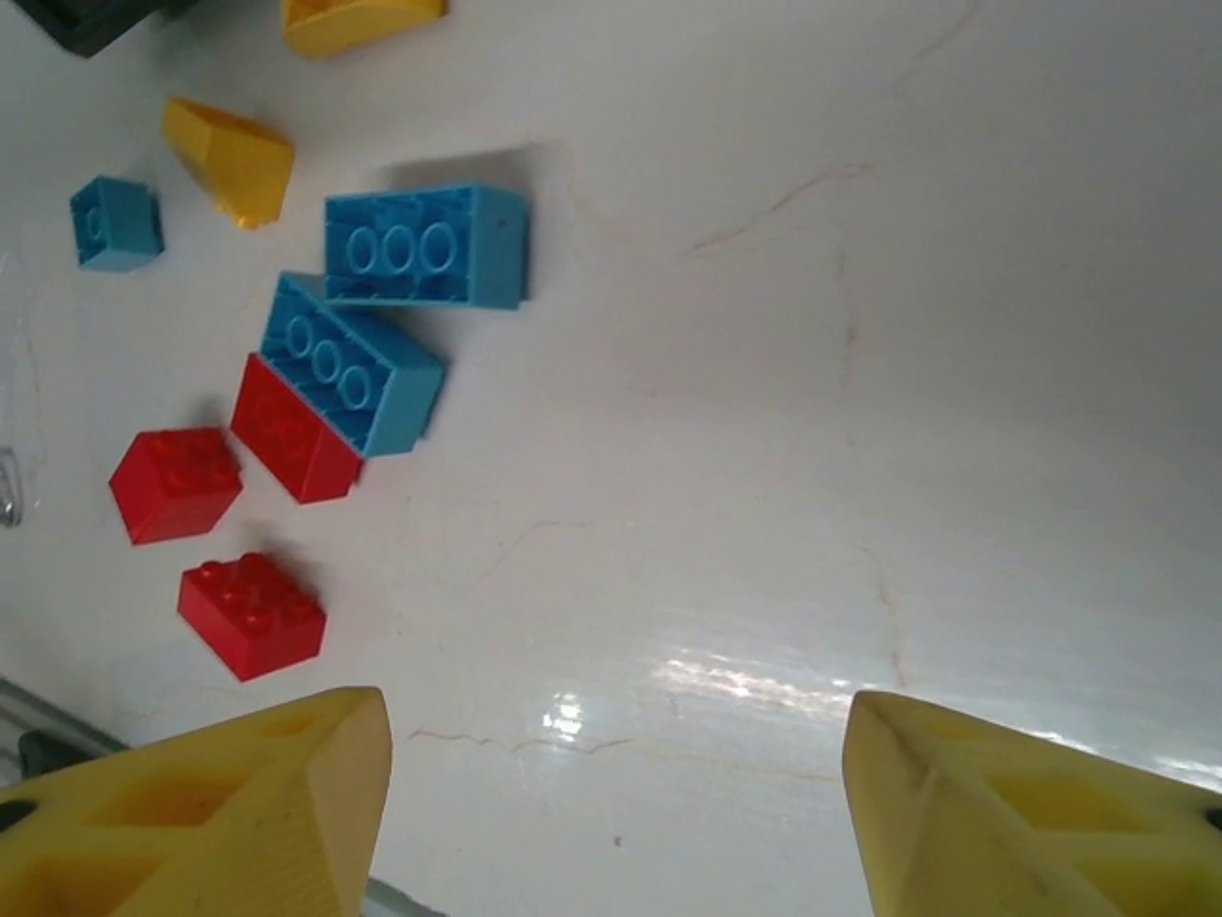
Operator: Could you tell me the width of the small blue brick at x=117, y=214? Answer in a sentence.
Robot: That'd be about 3.5 cm.
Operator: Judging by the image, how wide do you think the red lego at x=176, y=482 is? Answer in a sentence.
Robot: My estimate is 5.2 cm.
